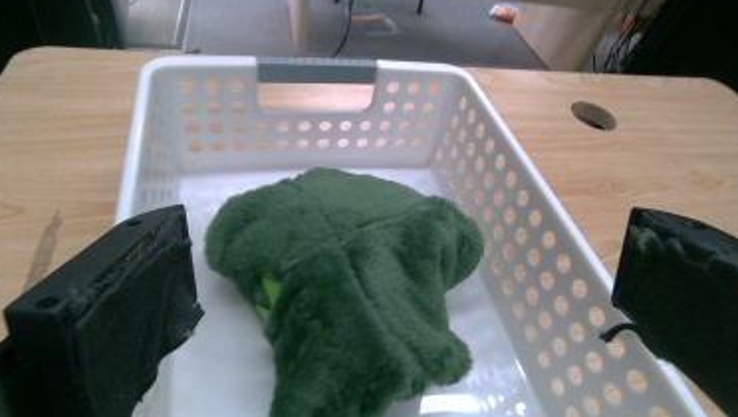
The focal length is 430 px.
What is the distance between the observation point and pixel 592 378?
20.3cm

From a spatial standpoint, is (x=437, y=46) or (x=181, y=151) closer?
(x=181, y=151)

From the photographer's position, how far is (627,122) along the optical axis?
1.529ft

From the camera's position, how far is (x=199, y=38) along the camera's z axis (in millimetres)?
1670

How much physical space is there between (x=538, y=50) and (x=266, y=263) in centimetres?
217.1

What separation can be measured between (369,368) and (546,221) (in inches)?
4.83

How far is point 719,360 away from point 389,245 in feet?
0.478

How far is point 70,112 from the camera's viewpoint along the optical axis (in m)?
0.327

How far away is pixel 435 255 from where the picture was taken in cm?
21.0

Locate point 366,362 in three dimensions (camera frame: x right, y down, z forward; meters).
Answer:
(-0.001, 0.063, 0.176)

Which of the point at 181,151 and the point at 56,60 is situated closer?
the point at 181,151

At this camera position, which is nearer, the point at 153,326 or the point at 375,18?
the point at 153,326

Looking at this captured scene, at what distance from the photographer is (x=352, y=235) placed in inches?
8.09

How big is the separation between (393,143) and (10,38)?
47.50 inches

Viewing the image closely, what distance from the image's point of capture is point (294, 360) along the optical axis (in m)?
0.185

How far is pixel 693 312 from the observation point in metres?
0.074

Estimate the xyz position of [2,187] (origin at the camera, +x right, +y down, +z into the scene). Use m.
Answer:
(-0.236, -0.013, 0.270)

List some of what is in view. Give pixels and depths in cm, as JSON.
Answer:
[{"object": "white perforated basket", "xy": [524, 193], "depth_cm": 24.5}, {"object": "green plush toy", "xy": [356, 294], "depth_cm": 18.4}]
